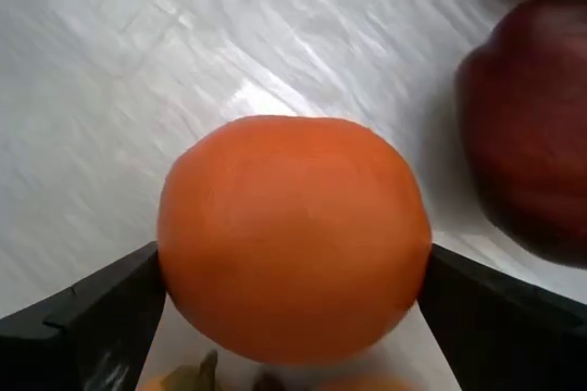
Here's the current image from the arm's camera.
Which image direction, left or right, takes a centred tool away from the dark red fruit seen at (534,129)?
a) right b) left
b)
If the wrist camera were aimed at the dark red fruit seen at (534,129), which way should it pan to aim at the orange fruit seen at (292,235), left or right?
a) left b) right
a)
